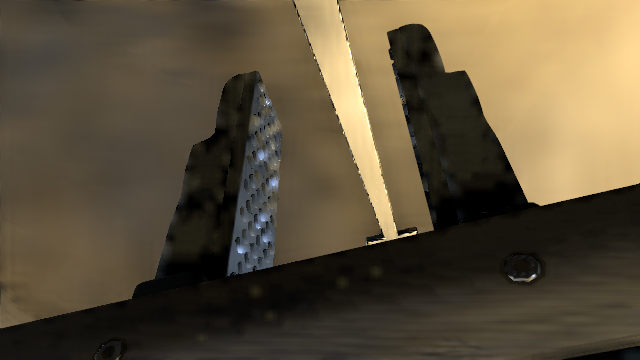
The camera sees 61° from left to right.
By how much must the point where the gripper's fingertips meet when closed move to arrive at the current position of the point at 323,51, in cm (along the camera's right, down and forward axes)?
(-0.2, -1.1, 1.3)

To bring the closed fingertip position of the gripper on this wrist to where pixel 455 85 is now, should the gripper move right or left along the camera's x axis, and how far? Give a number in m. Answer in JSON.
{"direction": "right", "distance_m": 0.025}

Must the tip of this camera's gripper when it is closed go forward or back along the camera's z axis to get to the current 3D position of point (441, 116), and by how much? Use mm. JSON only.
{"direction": "back", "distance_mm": 46}

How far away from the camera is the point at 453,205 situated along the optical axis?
0.285ft

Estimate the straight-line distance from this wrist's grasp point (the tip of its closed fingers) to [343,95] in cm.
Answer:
2.4

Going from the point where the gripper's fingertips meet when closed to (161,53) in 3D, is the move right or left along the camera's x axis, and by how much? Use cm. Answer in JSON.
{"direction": "left", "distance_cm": 5.1}

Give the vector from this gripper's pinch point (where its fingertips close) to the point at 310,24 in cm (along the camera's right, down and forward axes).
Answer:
(-0.6, -1.8, 0.6)

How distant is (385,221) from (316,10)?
3.70 inches

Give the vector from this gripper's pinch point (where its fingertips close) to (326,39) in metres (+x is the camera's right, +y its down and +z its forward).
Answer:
(-0.001, -0.014, 0.010)

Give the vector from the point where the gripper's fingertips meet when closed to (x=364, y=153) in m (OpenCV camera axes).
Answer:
(0.013, 0.018, 0.041)

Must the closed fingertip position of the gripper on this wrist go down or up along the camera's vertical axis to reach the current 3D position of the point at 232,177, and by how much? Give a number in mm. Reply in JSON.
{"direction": "down", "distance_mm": 27}

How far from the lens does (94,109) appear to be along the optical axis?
17.8 cm

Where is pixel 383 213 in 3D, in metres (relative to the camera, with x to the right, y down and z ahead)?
(0.025, 0.013, 0.213)

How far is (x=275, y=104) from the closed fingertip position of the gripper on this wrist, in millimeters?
34

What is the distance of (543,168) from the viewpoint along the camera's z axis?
0.204 m

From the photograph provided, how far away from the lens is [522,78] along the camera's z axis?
0.577 feet

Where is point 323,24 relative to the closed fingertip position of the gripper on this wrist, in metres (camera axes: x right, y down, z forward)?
(-0.002, -0.018, 0.007)

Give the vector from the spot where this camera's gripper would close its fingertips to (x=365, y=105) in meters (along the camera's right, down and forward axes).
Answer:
(0.012, 0.003, 0.029)
